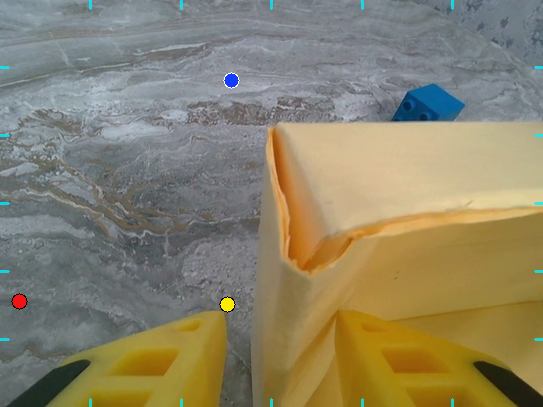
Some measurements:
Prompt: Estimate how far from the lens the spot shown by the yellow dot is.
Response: 15.0 cm.

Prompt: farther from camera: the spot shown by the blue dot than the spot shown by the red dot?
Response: Yes.

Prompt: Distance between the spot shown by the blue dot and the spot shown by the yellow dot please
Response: 18.5 cm.

